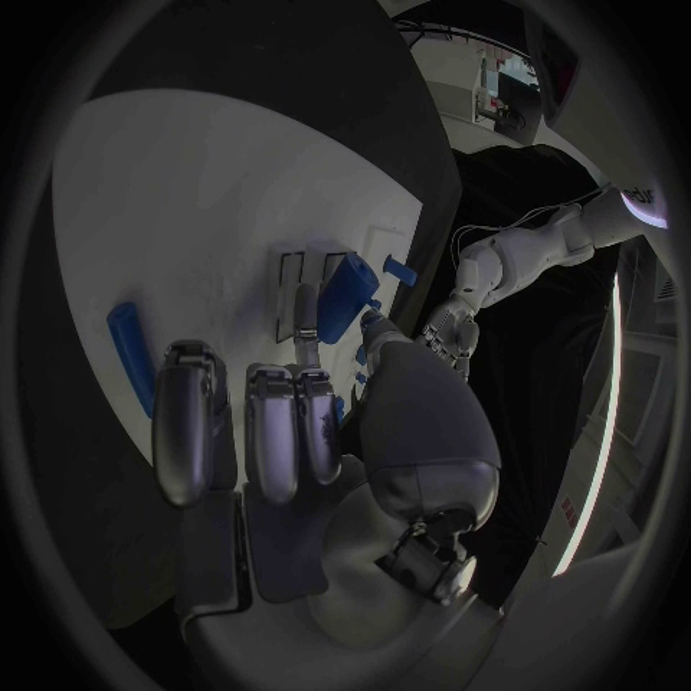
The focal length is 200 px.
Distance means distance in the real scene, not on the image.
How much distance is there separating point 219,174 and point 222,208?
0.046ft

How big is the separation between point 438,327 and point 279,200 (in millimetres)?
326

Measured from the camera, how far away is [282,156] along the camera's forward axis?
0.293ft

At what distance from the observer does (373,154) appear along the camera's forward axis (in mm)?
144

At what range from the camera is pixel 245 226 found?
93mm

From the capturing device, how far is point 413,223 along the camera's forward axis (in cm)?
28.2

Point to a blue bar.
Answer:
(130, 353)

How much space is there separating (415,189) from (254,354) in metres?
0.278

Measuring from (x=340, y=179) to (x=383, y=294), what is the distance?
7.24 inches

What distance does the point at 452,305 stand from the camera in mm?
332

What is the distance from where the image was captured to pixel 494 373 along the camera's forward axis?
72.3 centimetres

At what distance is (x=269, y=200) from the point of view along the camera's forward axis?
0.319 ft

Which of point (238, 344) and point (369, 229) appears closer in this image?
point (238, 344)

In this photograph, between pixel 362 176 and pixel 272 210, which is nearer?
pixel 272 210

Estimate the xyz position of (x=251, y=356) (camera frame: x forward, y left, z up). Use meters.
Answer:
(0.138, 0.068, -0.007)

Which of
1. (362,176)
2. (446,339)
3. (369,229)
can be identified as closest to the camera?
(362,176)

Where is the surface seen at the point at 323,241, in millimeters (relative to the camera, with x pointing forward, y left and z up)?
(146, 14, 67)

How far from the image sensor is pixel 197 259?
0.079 m
